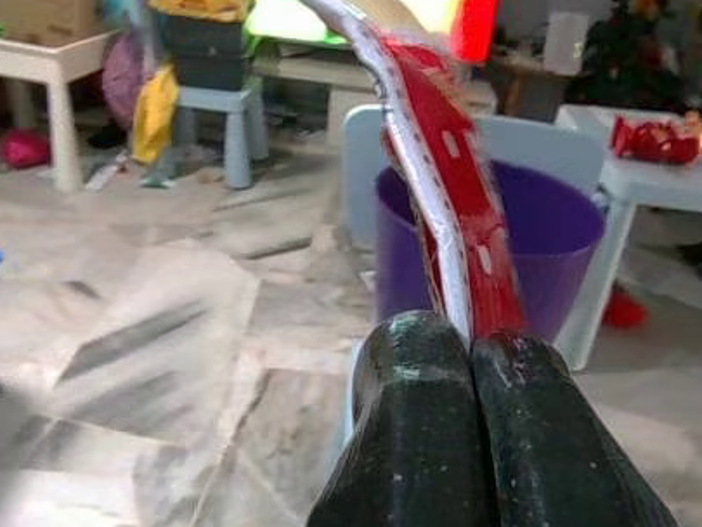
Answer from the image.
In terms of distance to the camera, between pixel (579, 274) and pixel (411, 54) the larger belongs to pixel (579, 274).
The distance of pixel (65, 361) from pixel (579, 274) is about forty-two inches.
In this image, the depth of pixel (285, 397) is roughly fifty-four inches.
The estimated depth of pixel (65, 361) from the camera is fifty-six inches.
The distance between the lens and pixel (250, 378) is fifty-six inches.
